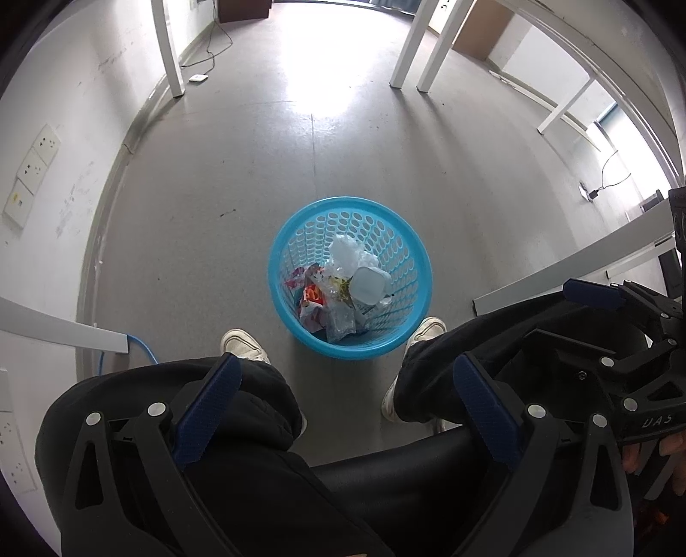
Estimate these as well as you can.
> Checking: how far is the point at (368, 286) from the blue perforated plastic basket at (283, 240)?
173 mm.
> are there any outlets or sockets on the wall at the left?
yes, there are
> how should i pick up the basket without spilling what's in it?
grip it by the rim and keep it upright
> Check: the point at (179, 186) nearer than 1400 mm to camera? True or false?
True.
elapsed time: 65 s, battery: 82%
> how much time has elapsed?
65 seconds have elapsed.
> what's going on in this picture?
someone in dark pants is sitting with a blue perforated basket of trash on the gray floor between their feet, with black gripper parts in the foreground.
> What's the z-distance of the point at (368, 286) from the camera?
482 mm.
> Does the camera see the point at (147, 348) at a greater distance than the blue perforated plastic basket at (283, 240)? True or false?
True.
